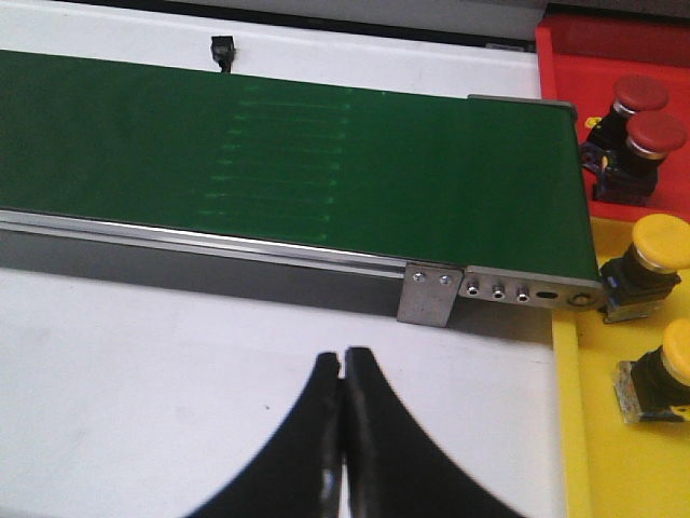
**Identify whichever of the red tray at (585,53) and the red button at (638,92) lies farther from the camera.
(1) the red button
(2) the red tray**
(2) the red tray

